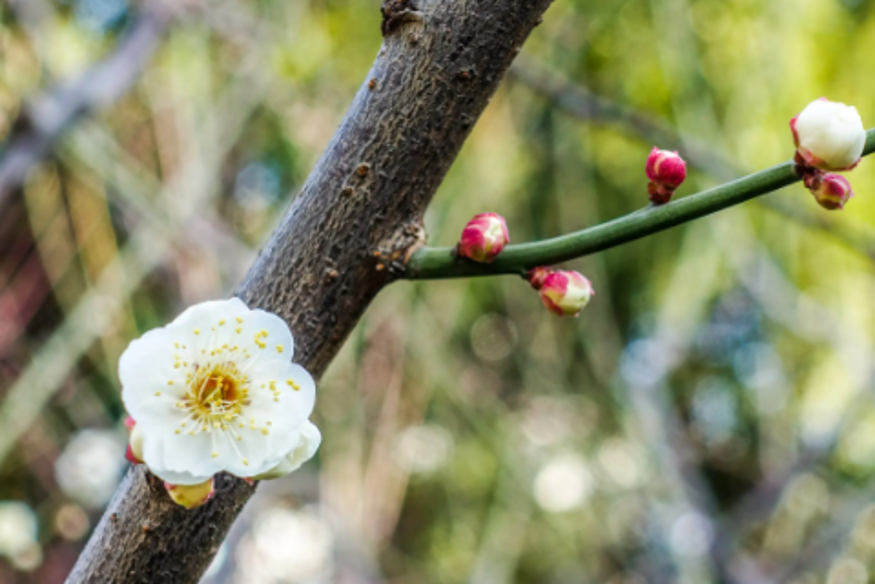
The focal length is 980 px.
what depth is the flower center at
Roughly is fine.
13 cm
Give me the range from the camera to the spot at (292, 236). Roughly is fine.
11 cm
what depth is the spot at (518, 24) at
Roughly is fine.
11 cm
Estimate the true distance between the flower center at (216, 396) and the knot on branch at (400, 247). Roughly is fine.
4 cm
